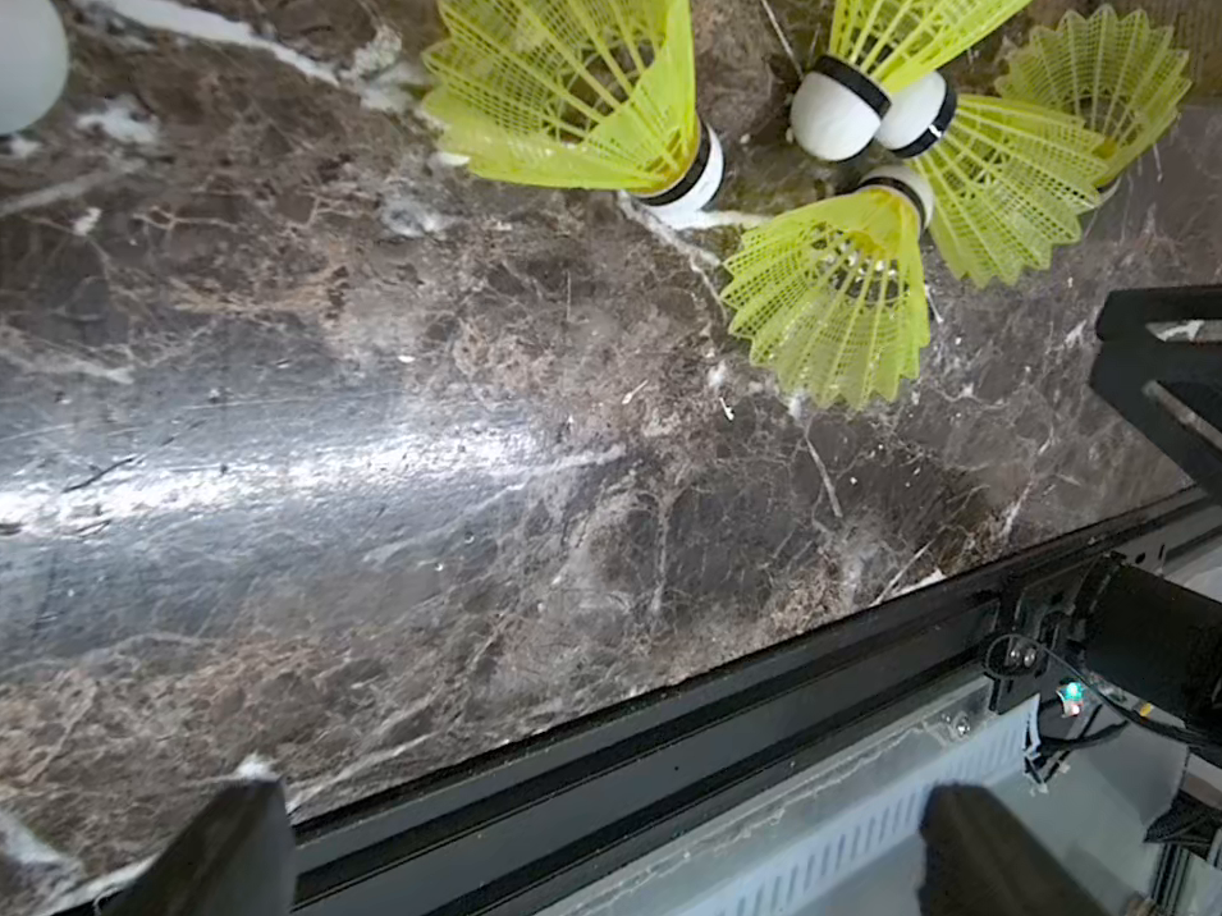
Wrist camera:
Could a parallel gripper set to 0.1 metres close around the outlying shuttlecock at pixel (822, 292)?
Answer: yes
